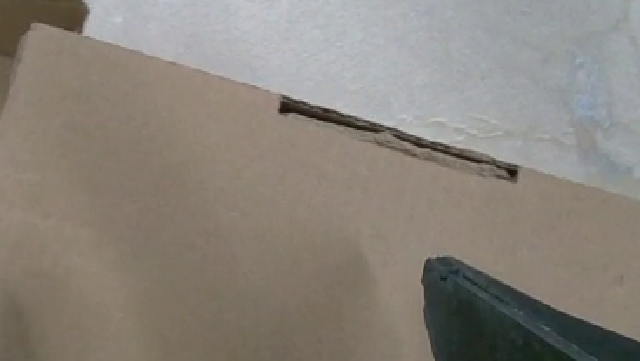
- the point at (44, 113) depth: 16.1 centimeters
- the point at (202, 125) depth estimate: 16.9 centimeters
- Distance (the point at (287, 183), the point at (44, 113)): 5.7 centimeters
